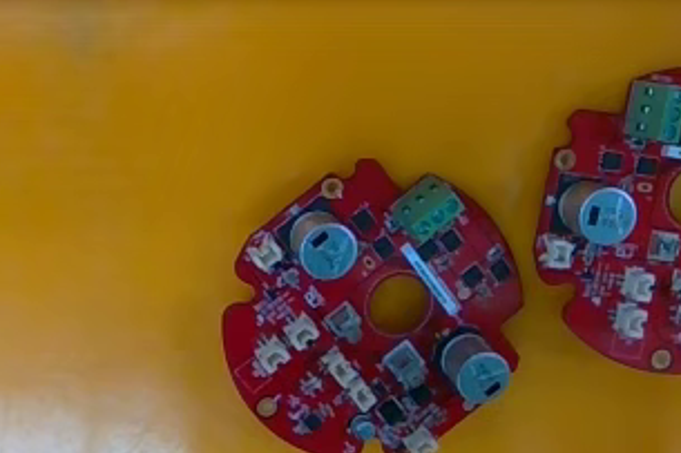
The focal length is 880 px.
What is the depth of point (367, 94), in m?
0.251
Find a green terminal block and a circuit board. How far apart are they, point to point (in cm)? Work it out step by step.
Green terminal block: pixel (427, 210), depth ~ 25.2 cm
Circuit board: pixel (311, 353), depth ~ 26.4 cm
Offset across the image ~ 5.4 cm
Depth offset = 26.4 - 25.2 = 1.2 cm
Straight-line distance = sqrt(offset across the image**2 + depth offset**2) = sqrt(5.4**2 + 1.2**2) = 5.5 cm
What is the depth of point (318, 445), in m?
0.273
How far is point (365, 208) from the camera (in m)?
0.254
